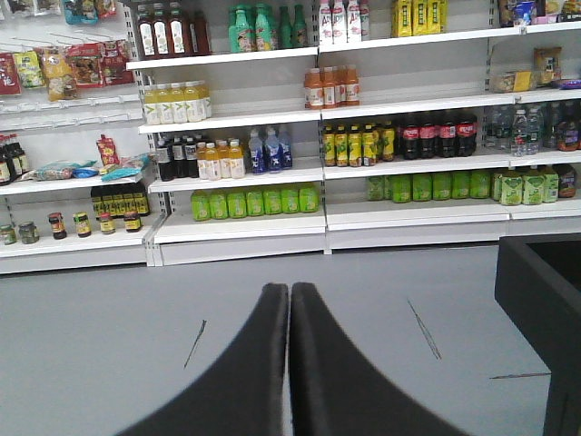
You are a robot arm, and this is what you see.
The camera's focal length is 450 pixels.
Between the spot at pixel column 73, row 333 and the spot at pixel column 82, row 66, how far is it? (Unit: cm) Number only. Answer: 136.6
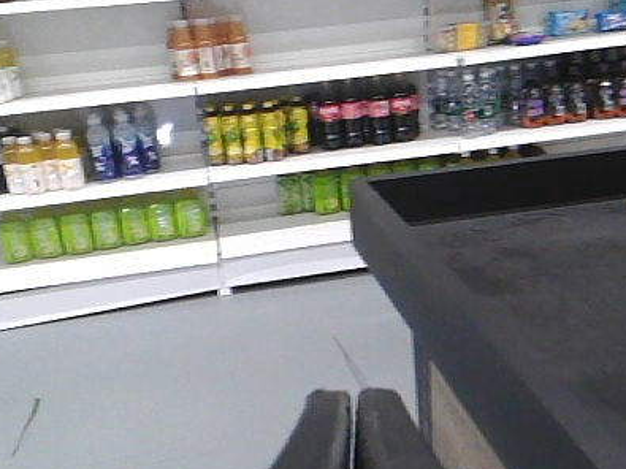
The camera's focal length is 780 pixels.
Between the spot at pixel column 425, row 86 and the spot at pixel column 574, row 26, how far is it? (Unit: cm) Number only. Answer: 59.7
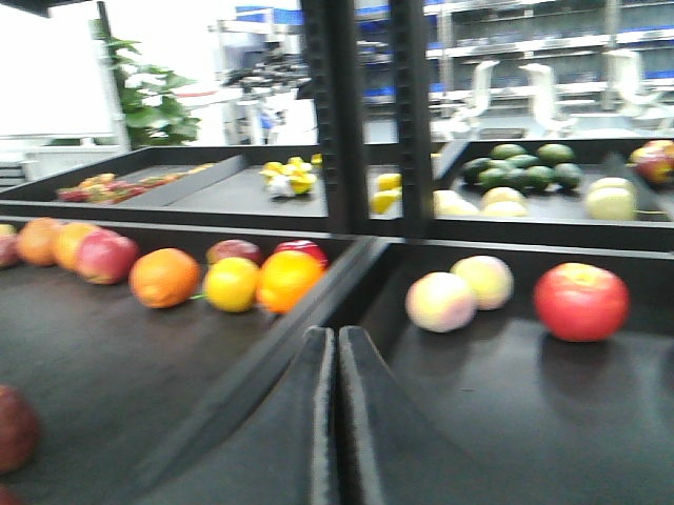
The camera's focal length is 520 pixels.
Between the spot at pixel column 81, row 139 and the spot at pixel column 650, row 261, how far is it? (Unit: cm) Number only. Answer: 200.5
